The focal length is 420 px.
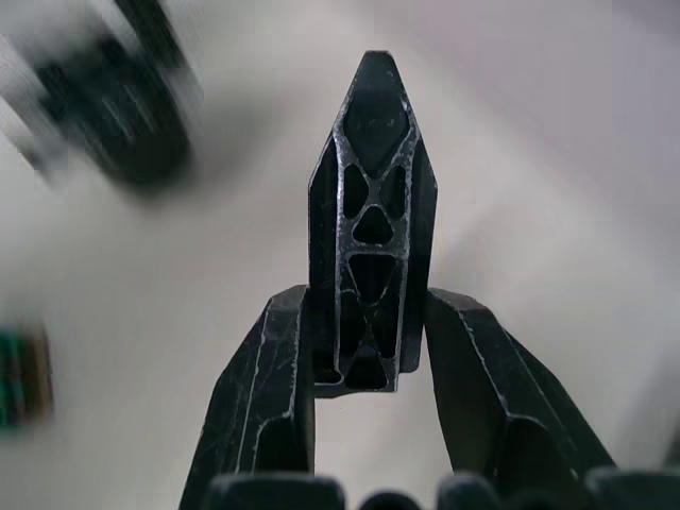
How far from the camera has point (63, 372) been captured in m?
0.181

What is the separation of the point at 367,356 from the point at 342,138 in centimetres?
4.6

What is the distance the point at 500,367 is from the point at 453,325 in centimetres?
1.3

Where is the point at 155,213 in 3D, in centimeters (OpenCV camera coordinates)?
(-9.7, -2.1, 21.4)

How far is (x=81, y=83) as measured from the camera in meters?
0.159

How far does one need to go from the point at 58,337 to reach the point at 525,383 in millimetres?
201

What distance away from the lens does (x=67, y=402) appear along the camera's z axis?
6.94 inches

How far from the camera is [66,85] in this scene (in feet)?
0.518

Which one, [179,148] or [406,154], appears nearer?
[406,154]

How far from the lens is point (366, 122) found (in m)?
0.083

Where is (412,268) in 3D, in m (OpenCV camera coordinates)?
(0.015, 0.003, 0.087)

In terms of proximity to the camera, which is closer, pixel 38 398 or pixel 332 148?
pixel 332 148

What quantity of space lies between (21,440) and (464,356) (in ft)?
0.627

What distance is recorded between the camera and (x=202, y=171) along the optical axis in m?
0.224

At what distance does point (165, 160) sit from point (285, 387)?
170 mm

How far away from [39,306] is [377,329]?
0.182 meters

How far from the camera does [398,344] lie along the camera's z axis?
0.090m

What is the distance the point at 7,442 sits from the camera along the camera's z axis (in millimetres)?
168

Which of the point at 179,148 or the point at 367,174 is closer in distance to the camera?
the point at 367,174

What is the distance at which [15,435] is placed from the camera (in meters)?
0.170

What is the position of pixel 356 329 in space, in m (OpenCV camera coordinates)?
(0.003, 0.016, 0.088)
